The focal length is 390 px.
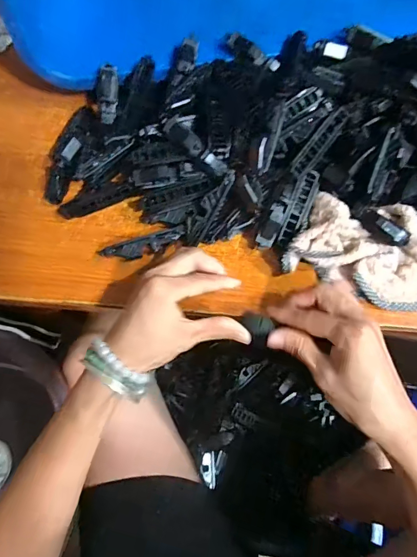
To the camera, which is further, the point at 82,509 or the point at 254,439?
the point at 254,439

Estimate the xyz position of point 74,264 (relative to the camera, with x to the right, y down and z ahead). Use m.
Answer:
(-0.130, -0.014, 0.378)

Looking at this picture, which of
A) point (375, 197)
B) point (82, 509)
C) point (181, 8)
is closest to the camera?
point (375, 197)

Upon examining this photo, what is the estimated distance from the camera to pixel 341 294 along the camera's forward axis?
316 millimetres

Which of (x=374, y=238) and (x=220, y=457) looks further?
(x=220, y=457)

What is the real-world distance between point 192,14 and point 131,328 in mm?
521

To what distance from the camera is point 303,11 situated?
1.980 feet

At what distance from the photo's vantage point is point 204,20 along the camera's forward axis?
588mm

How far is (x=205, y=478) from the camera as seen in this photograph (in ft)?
1.980

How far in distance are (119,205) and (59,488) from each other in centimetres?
24.9

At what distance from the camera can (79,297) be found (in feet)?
1.216

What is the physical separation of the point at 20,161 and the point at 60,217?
0.080 meters

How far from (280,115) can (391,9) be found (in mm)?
399

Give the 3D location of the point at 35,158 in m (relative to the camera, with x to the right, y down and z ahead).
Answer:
(-0.182, -0.127, 0.404)

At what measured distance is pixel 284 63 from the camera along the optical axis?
0.369 metres

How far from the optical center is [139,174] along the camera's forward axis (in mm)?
365

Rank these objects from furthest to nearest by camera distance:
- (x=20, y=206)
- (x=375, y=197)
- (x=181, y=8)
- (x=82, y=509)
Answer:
(x=181, y=8), (x=82, y=509), (x=20, y=206), (x=375, y=197)

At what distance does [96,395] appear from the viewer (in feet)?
0.992

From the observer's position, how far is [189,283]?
1.048 feet

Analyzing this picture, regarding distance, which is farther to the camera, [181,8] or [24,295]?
[181,8]

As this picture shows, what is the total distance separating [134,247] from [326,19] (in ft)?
1.720

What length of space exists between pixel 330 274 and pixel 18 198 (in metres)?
0.315

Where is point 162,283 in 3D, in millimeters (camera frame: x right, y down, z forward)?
(-36, 3, 305)
